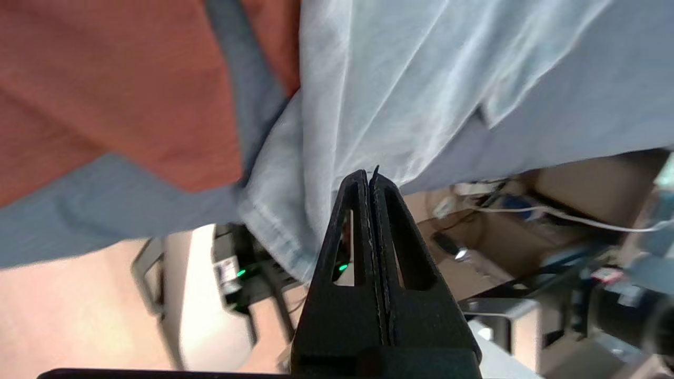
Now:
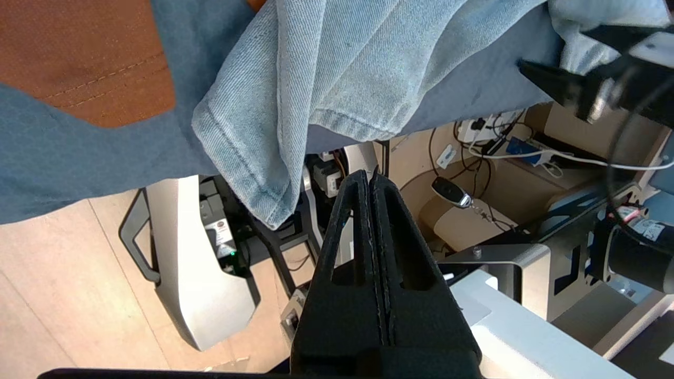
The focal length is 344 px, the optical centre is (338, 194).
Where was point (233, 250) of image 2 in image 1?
[236, 288]
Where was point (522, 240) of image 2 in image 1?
[512, 295]
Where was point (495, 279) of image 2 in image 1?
[488, 330]
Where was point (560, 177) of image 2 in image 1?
[551, 233]
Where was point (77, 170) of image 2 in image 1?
[142, 217]
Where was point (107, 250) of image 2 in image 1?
[111, 281]
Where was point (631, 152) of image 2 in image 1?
[618, 213]
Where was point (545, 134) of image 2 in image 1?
[537, 191]
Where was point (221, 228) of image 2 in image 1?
[227, 266]
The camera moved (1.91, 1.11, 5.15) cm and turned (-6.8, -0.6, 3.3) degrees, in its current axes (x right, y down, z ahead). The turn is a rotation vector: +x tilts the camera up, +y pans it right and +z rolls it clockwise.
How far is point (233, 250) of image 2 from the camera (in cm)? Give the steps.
In image 1: (236, 288)
Lens distortion: small
With the camera's turn undone = (236, 288) rotated by (6.8, 0.6, -3.3) degrees = (247, 251)
Shift in x = 247 - 233 = 14 px
Pixels from centre = 247 - 338 = -91 px
Depth = (focal length * move right - pixels from centre * move ahead) / shift = (344 * 1.91 - (-91) * 5.15) / 14 = (657.04 - (-468.65)) / 14 = 1125.69 / 14 = 80.4 cm
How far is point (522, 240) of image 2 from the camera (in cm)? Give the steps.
In image 1: (512, 295)
Lens distortion: small
With the camera's turn undone = (512, 295) rotated by (6.8, 0.6, -3.3) degrees = (516, 242)
Shift in x = 516 - 522 = -6 px, too small to triangulate
Depth: about 42.1 cm
